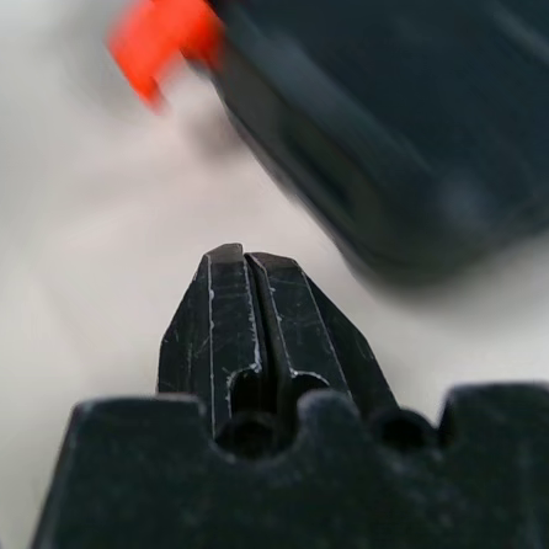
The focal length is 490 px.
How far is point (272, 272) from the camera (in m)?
0.081
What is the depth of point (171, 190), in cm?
18.7
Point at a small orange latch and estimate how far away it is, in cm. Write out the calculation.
Position in the image: (172, 20)
Endpoints: (118, 64), (207, 4)
Apparent size = √((207 - 118)² + (64 - 4)²) = 107 px
Physical size ≈ 3.4 cm
Depth = focal length × physical size / apparent size = 490 × 3.4 / 107 = 15.6 cm
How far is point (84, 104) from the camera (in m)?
0.210
